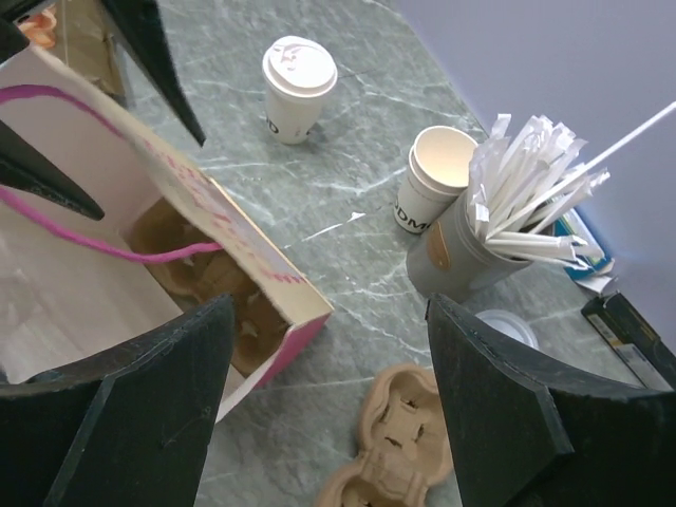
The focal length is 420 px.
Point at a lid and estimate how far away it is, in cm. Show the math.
Position in the image: (510, 324)
Edges: (485, 311), (535, 338)
Apparent size = sqrt((535 - 485)^2 + (338 - 311)^2) = 57 px
Actual size ≈ 6.8 cm
Depth = focal length * actual size / apparent size = 420 * 6.8 / 57 = 50.1 cm
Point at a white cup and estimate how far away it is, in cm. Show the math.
Position in the image: (299, 69)
Edges: (296, 36), (305, 138)
Apparent size = sqrt((305 - 296)^2 + (138 - 36)^2) = 102 px
Actual size ≈ 12.7 cm
Depth = focal length * actual size / apparent size = 420 * 12.7 / 102 = 52.3 cm
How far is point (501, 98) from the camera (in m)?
0.654
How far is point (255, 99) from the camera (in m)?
0.596
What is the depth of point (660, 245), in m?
0.541
